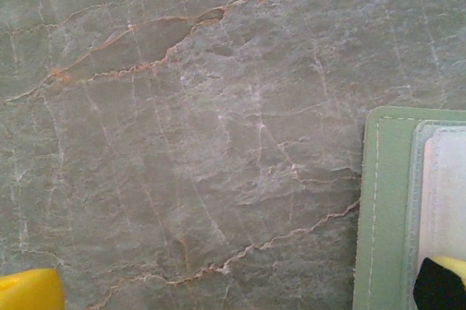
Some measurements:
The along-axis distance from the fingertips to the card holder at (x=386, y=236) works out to 1.4 cm.
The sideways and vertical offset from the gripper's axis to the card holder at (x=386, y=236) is 4.3 cm to the right and 0.2 cm up.
